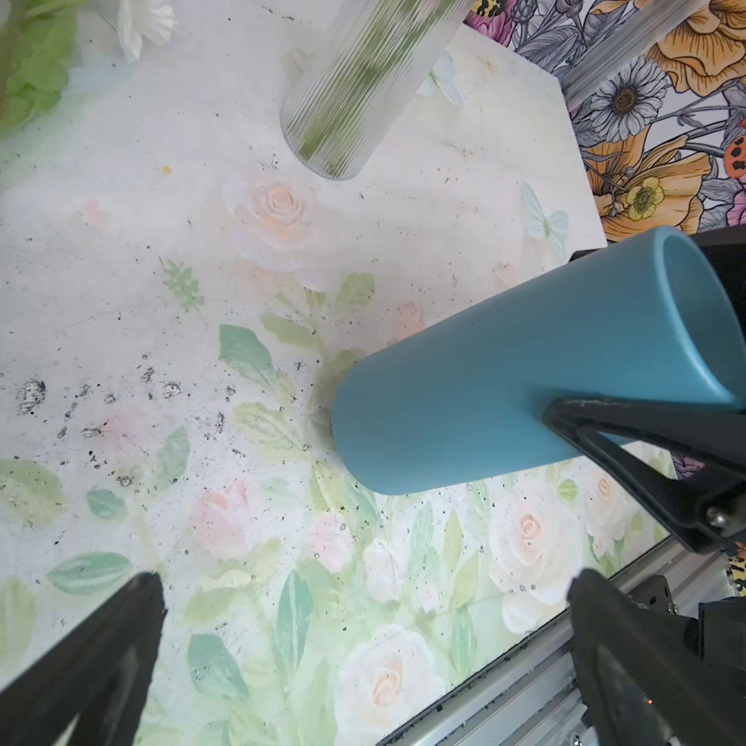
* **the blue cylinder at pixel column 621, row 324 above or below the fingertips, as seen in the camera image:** above
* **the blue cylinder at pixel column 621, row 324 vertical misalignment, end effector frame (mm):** up by 31
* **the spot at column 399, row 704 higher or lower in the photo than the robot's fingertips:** lower
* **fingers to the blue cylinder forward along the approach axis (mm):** 75
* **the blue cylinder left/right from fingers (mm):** right by 92
